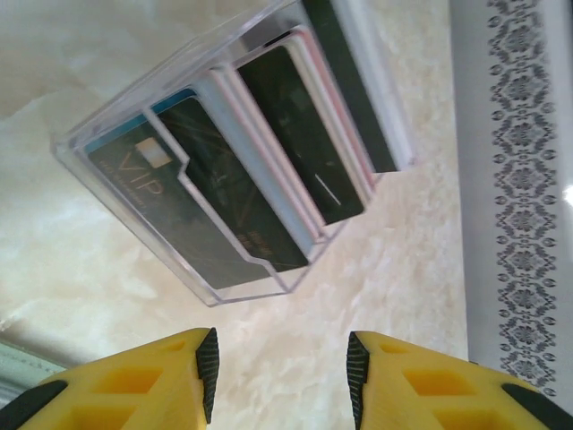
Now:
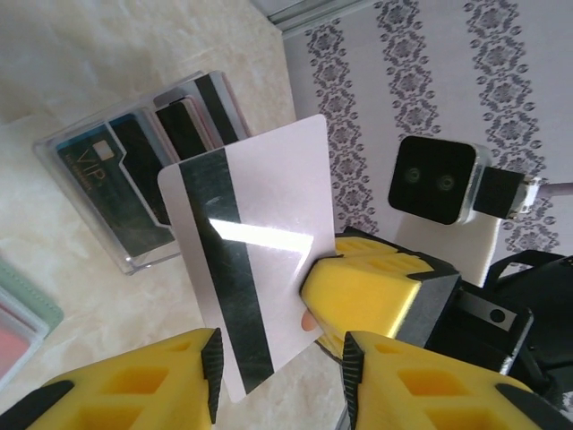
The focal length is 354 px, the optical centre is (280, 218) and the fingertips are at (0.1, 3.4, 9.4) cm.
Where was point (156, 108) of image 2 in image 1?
[240, 61]
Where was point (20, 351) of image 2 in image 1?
out of view
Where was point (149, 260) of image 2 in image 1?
[238, 295]
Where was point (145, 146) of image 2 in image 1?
[219, 144]
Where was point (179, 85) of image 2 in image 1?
[277, 9]
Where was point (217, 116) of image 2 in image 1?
[340, 70]
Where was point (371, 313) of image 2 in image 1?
out of view
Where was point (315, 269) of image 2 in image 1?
out of view
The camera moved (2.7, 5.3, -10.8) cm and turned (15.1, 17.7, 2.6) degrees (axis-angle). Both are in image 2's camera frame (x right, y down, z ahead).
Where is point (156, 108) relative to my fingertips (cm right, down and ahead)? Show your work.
Match in image 1: (240, 61)
Lens distortion: small
Corrected for the turn = (240, 61) rotated by (-15.1, -17.7, -2.6) degrees = (124, 160)
Disparity in y = 160 - 108 = 52 px
Pixels from centre = 160 - 218 = -58 px
Depth = (focal length · move down - pixels from centre · move ahead) / disparity = (354 · 5.3 - (-58) · (-10.8)) / 52 = (1876.2 - 626.4) / 52 = 1249.8 / 52 = 24.0 cm
Right of the camera = (x - centre x) · depth / focal length = (156 - 280) · 24.0 / 354 = -8.4 cm
Down from the camera = (y - centre y) · depth / focal length = (108 - 218) · 24.0 / 354 = -7.5 cm
Offset = (right, down, depth) - fingertips = (-8.4, -7.5, 24.0) - (0.1, 3.4, 9.4) = (-8.5, -10.9, 14.6) cm
If I closed now, would that point be between the fingertips? no
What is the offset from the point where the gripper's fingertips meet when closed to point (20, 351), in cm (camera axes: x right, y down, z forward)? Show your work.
Match in image 1: out of view, so can't triangulate
Depth ≈ 16.7 cm
Right of the camera ≈ -12.5 cm
Down from the camera ≈ 6.4 cm
Offset = (right, down, depth) - fingertips = (-12.5, 6.4, 16.7) - (0.1, 3.4, 9.4) = (-12.6, 3.0, 7.3) cm
If I closed now, would that point be between the fingertips? no
